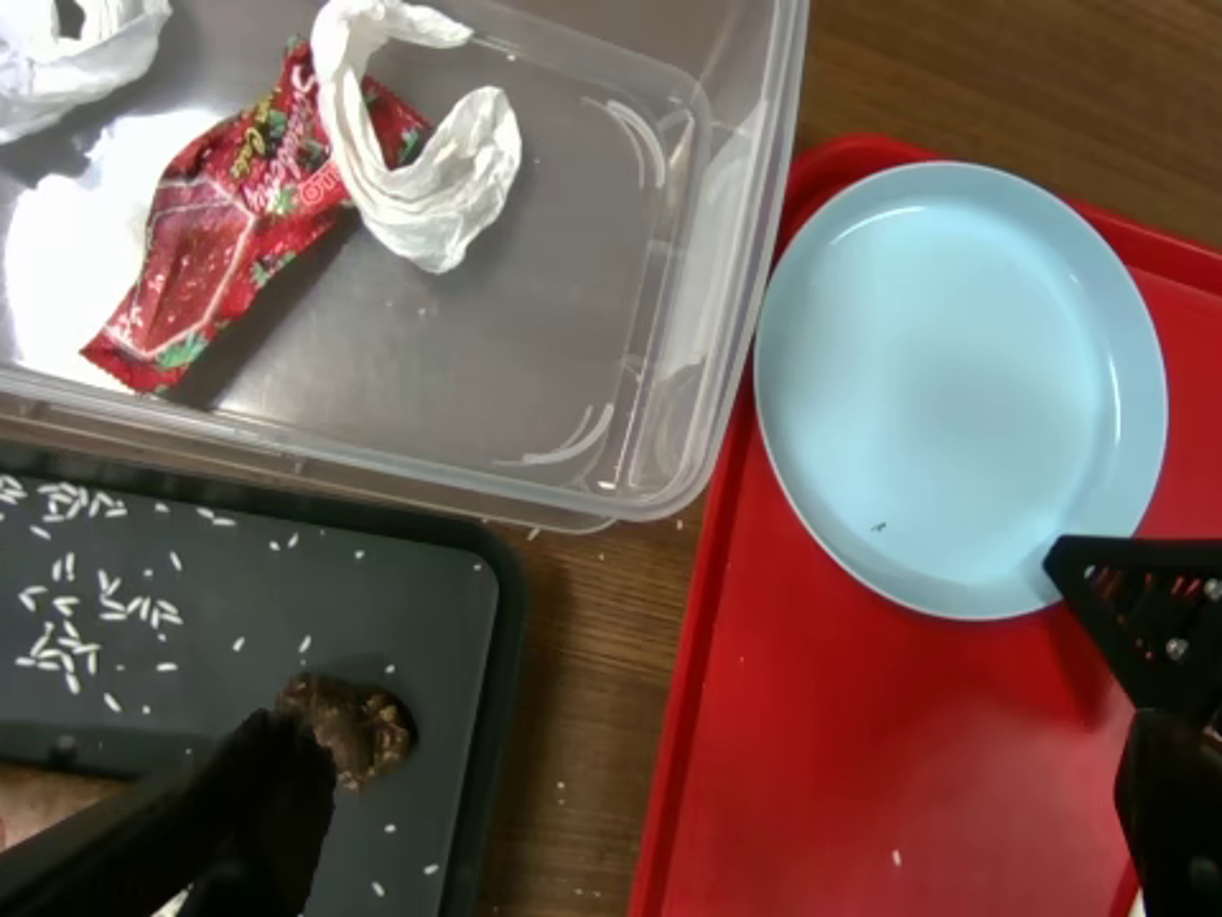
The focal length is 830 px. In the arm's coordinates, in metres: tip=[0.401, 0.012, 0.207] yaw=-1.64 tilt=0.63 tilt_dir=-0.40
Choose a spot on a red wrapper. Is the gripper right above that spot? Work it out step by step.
Red wrapper: at (250, 199)
Spot straight below the gripper: (582, 630)
Offset right in the picture: about -0.116 m
Offset up in the picture: about 0.142 m
Picture right, in the arm's axes = (cos(yaw), sin(yaw)) = (cos(-1.64), sin(-1.64)) = (-0.069, -0.998)
Picture up, in the arm's axes = (-sin(yaw), cos(yaw)) = (0.998, -0.069)
Move = offset right * picture right + offset up * picture up = -0.116 * (-0.069, -0.998) + 0.142 * (0.998, -0.069) = (0.150, 0.106) m
Target = tip + move = (0.401, 0.012) + (0.150, 0.106) = (0.551, 0.118) m
Length of the move = sqrt(0.150^2 + 0.106^2) = 0.184 m
Lined up (within 0.02 m)? 0.184 >= 0.02, so no
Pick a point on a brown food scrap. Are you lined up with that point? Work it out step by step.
Brown food scrap: at (357, 717)
Spot straight below the gripper: (582, 630)
Offset right in the picture: about -0.072 m
Offset up in the picture: about -0.026 m
Picture right, in the arm's axes = (cos(yaw), sin(yaw)) = (cos(-1.64), sin(-1.64)) = (-0.069, -0.998)
Picture up, in the arm's axes = (-sin(yaw), cos(yaw)) = (0.998, -0.069)
Move = offset right * picture right + offset up * picture up = -0.072 * (-0.069, -0.998) + (-0.026) * (0.998, -0.069) = (-0.021, 0.074) m
Target = tip + move = (0.401, 0.012) + (-0.021, 0.074) = (0.380, 0.086) m
Length of the move = sqrt((-0.021)^2 + 0.074^2) = 0.077 m
Lined up (within 0.02 m)? 0.077 >= 0.02, so no
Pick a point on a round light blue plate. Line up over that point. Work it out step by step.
Round light blue plate: at (963, 408)
Spot straight below the gripper: (582, 630)
Offset right in the picture: about 0.155 m
Offset up in the picture: about 0.092 m
Picture right, in the arm's axes = (cos(yaw), sin(yaw)) = (cos(-1.64), sin(-1.64)) = (-0.069, -0.998)
Picture up, in the arm's axes = (-sin(yaw), cos(yaw)) = (0.998, -0.069)
Move = offset right * picture right + offset up * picture up = 0.155 * (-0.069, -0.998) + 0.092 * (0.998, -0.069) = (0.081, -0.161) m
Target = tip + move = (0.401, 0.012) + (0.081, -0.161) = (0.482, -0.149) m
Length of the move = sqrt(0.081^2 + (-0.161)^2) = 0.180 m
Already lined up (within 0.02 m)? 0.180 >= 0.02, so no
